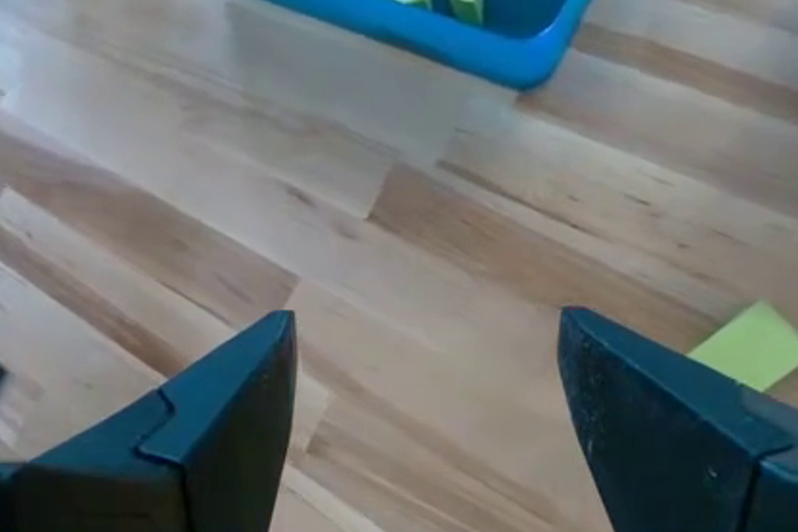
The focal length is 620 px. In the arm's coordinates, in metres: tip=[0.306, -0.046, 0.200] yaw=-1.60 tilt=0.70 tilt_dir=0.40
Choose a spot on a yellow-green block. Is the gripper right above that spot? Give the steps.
Yellow-green block: pixel (751, 343)
Going straight down, the gripper lands at: (540, 373)
Offset right in the picture ~ 0.090 m
Offset up in the picture ~ 0.012 m
Picture right, in the arm's axes = (cos(yaw), sin(yaw)) = (cos(-1.60), sin(-1.60)) = (-0.029, -1.000)
Picture up, in the arm's axes = (-sin(yaw), cos(yaw)) = (1.000, -0.029)
Move = offset right * picture right + offset up * picture up = 0.090 * (-0.029, -1.000) + 0.012 * (1.000, -0.029) = (0.009, -0.090) m
Goal = tip + move = (0.306, -0.046) + (0.009, -0.090) = (0.315, -0.136) m
Distance to move = sqrt(0.009**2 + (-0.090)**2) = 0.090 m
Lined up (within 0.02 m)? 0.090 >= 0.02, so no
